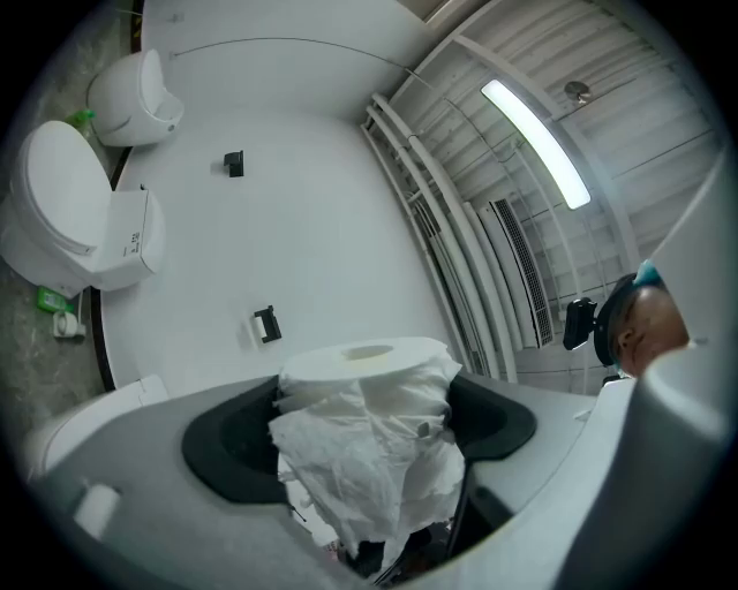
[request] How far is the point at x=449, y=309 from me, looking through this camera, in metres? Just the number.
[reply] 1.606
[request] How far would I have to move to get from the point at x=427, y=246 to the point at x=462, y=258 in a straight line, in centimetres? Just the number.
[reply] 38.9
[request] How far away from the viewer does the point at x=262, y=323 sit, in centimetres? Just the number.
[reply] 78.9
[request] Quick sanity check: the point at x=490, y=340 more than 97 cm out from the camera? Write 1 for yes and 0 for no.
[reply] 1
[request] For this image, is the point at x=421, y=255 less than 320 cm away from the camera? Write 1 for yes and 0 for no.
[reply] 1
